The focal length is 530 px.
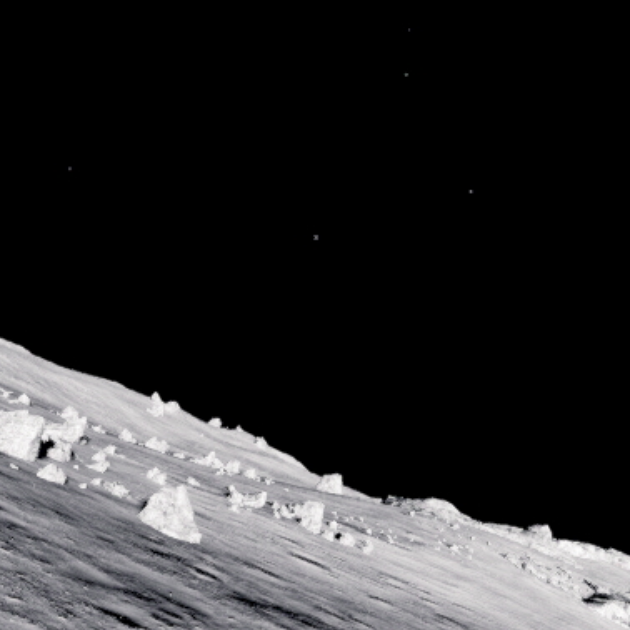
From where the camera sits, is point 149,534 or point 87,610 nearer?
point 87,610

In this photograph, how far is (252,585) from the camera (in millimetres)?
11639

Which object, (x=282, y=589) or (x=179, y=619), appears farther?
(x=282, y=589)

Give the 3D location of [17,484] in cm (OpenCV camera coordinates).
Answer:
(-685, 395, 1134)

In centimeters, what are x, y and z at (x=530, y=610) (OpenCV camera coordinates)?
(1258, 1774, 3141)

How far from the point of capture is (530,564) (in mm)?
47689

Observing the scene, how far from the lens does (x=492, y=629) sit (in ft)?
67.7

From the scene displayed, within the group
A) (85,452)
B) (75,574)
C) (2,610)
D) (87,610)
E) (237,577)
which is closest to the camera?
(2,610)

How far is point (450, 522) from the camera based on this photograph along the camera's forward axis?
55.4 meters

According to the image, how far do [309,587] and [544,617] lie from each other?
24.0 meters

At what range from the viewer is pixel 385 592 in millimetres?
18977

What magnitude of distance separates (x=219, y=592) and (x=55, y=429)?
1866 cm

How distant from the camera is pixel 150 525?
524 inches

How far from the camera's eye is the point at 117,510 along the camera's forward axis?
44.1ft

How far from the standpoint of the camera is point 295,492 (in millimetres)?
43715

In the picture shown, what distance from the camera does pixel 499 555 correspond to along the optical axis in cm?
4758

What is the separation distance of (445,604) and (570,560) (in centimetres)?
4783

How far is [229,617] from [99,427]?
113ft

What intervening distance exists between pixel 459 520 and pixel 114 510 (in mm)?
55352

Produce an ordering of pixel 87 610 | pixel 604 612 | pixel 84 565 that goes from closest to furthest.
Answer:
pixel 87 610, pixel 84 565, pixel 604 612

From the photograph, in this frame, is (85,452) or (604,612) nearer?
(85,452)

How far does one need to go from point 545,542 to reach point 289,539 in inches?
2289

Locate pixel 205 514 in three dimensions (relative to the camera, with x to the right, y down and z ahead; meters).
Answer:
(-4.30, 7.87, 19.76)
